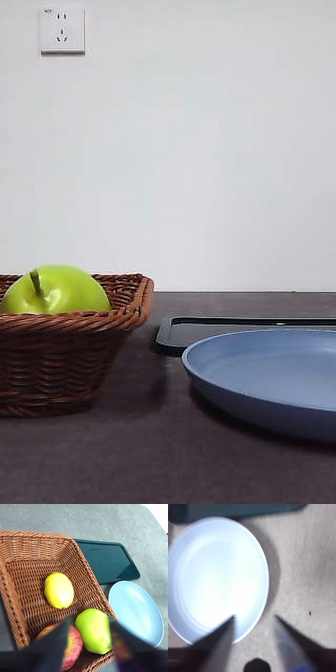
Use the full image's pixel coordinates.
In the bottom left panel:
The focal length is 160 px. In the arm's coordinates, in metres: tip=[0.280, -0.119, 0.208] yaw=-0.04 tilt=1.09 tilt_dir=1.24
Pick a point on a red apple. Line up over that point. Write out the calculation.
Red apple: at (73, 643)
Spot straight below the gripper: (34, 666)
Offset right in the picture ≈ 0.037 m
Offset up in the picture ≈ 0.022 m
Picture right, in the arm's axes = (cos(yaw), sin(yaw)) = (cos(-0.04), sin(-0.04)) = (0.999, -0.040)
Picture up, in the arm's axes = (-sin(yaw), cos(yaw)) = (0.040, 0.999)
Move = offset right × picture right + offset up × picture up = 0.037 × (0.999, -0.040) + 0.022 × (0.040, 0.999) = (0.038, 0.020) m
Goal = tip + move = (0.280, -0.119) + (0.038, 0.020) = (0.318, -0.099) m
Length of the move = √(0.038² + 0.020²) = 0.043 m
Lined up before moving (within 0.02 m)? 0.043 ≥ 0.02, so no
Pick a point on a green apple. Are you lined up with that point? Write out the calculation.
Green apple: at (94, 631)
Spot straight below the gripper: (34, 666)
Offset right in the picture ≈ 0.075 m
Offset up in the picture ≈ 0.049 m
Picture right, in the arm's axes = (cos(yaw), sin(yaw)) = (cos(-0.04), sin(-0.04)) = (0.999, -0.040)
Picture up, in the arm's axes = (-sin(yaw), cos(yaw)) = (0.040, 0.999)
Move = offset right × picture right + offset up × picture up = 0.075 × (0.999, -0.040) + 0.049 × (0.040, 0.999) = (0.077, 0.046) m
Goal = tip + move = (0.280, -0.119) + (0.077, 0.046) = (0.357, -0.073) m
Length of the move = √(0.077² + 0.046²) = 0.090 m
Lined up (within 0.02 m)? 0.090 ≥ 0.02, so no
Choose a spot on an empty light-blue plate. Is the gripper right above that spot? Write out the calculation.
Empty light-blue plate: at (136, 612)
Spot straight below the gripper: (34, 666)
Offset right in the picture ≈ 0.266 m
Offset up in the picture ≈ 0.174 m
Picture right, in the arm's axes = (cos(yaw), sin(yaw)) = (cos(-0.04), sin(-0.04)) = (0.999, -0.040)
Picture up, in the arm's axes = (-sin(yaw), cos(yaw)) = (0.040, 0.999)
Move = offset right × picture right + offset up × picture up = 0.266 × (0.999, -0.040) + 0.174 × (0.040, 0.999) = (0.273, 0.163) m
Goal = tip + move = (0.280, -0.119) + (0.273, 0.163) = (0.553, 0.044) m
Length of the move = √(0.273² + 0.163²) = 0.318 m
Lined up (within 0.02 m)? 0.318 ≥ 0.02, so no
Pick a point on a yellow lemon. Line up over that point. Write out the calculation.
Yellow lemon: at (59, 590)
Spot straight below the gripper: (34, 666)
Offset right in the picture ≈ 0.006 m
Offset up in the picture ≈ 0.119 m
Picture right, in the arm's axes = (cos(yaw), sin(yaw)) = (cos(-0.04), sin(-0.04)) = (0.999, -0.040)
Picture up, in the arm's axes = (-sin(yaw), cos(yaw)) = (0.040, 0.999)
Move = offset right × picture right + offset up × picture up = 0.006 × (0.999, -0.040) + 0.119 × (0.040, 0.999) = (0.011, 0.119) m
Goal = tip + move = (0.280, -0.119) + (0.011, 0.119) = (0.291, 0.000) m
Length of the move = √(0.011² + 0.119²) = 0.120 m
Lined up before moving (within 0.02 m)? 0.120 ≥ 0.02, so no
